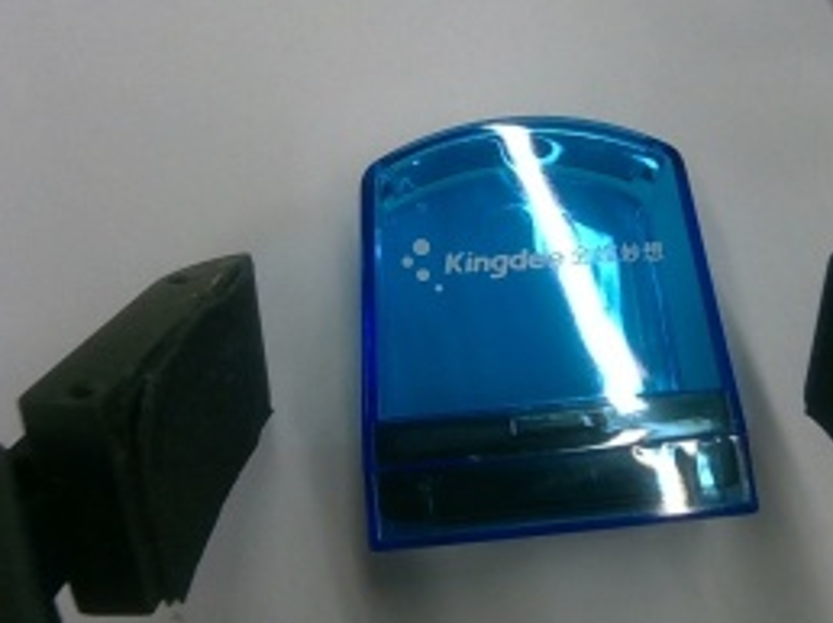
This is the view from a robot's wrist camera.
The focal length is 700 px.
- Compute the depth of the small blue translucent case in camera coordinates. In millimetres, please. Leave out the unit.
= 92
- Does the small blue translucent case measure less than 90 mm from side to side?
= yes
